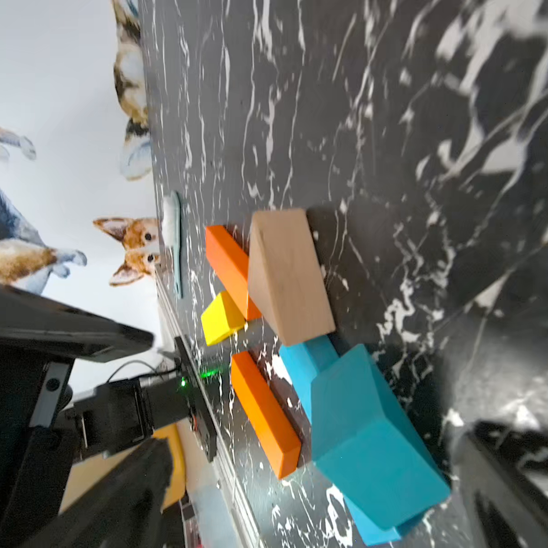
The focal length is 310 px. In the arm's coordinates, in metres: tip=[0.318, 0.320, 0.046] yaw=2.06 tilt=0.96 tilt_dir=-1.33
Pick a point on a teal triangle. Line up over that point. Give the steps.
Teal triangle: at (373, 427)
Spot straight below the gripper: (337, 440)
Gap right in the image ≈ 0.009 m
Gap up in the image ≈ 0.008 m
Image right, in the arm's axes = (cos(yaw), sin(yaw)) = (cos(2.06), sin(2.06)) = (-0.470, 0.883)
Image up, in the arm's axes = (-sin(yaw), cos(yaw)) = (-0.883, -0.470)
Move = gap right × image right + gap up × image up = 0.009 × (-0.470, 0.883) + 0.008 × (-0.883, -0.470) = (-0.011, 0.004) m
Target = tip + move = (0.318, 0.320) + (-0.011, 0.004) = (0.307, 0.324) m
Length of the move = √((-0.011)² + 0.004²) = 0.012 m
Lined up already (within 0.02 m)? 0.012 < 0.02, so yes
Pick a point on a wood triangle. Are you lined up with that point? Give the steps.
Wood triangle: at (293, 279)
Spot straight below the gripper: (337, 440)
Gap right in the image ≈ -0.050 m
Gap up in the image ≈ 0.037 m
Image right, in the arm's axes = (cos(yaw), sin(yaw)) = (cos(2.06), sin(2.06)) = (-0.470, 0.883)
Image up, in the arm's axes = (-sin(yaw), cos(yaw)) = (-0.883, -0.470)
Move = gap right × image right + gap up × image up = -0.050 × (-0.470, 0.883) + 0.037 × (-0.883, -0.470) = (-0.009, -0.062) m
Target = tip + move = (0.318, 0.320) + (-0.009, -0.062) = (0.309, 0.258) m
Length of the move = √((-0.009)² + (-0.062)²) = 0.063 m
Lined up (within 0.02 m)? 0.063 ≥ 0.02, so no
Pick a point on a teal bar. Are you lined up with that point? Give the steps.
Teal bar: at (302, 368)
Spot straight below the gripper: (337, 440)
Gap right in the image ≈ -0.047 m
Gap up in the image ≈ -0.003 m
Image right, in the arm's axes = (cos(yaw), sin(yaw)) = (cos(2.06), sin(2.06)) = (-0.470, 0.883)
Image up, in the arm's axes = (-sin(yaw), cos(yaw)) = (-0.883, -0.470)
Move = gap right × image right + gap up × image up = -0.047 × (-0.470, 0.883) + (-0.003) × (-0.883, -0.470) = (0.025, -0.040) m
Target = tip + move = (0.318, 0.320) + (0.025, -0.040) = (0.343, 0.280) m
Length of the move = √(0.025² + (-0.040)²) = 0.047 m
Lined up (within 0.02 m)? 0.047 ≥ 0.02, so no
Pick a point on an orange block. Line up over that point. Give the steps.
Orange block: at (262, 418)
Spot straight below the gripper: (337, 440)
Gap right in the image ≈ -0.102 m
Gap up in the image ≈ -0.066 m (as if seen from straight overhead; perspective puts the point's pixel above the landing spot)
Image right, in the arm's axes = (cos(yaw), sin(yaw)) = (cos(2.06), sin(2.06)) = (-0.470, 0.883)
Image up, in the arm's axes = (-sin(yaw), cos(yaw)) = (-0.883, -0.470)
Move = gap right × image right + gap up × image up = -0.102 × (-0.470, 0.883) + (-0.066) × (-0.883, -0.470) = (0.106, -0.059) m
Target = tip + move = (0.318, 0.320) + (0.106, -0.059) = (0.424, 0.261) m
Length of the move = √(0.106² + (-0.059)²) = 0.121 m
Lined up already (within 0.02 m)? 0.121 ≥ 0.02, so no
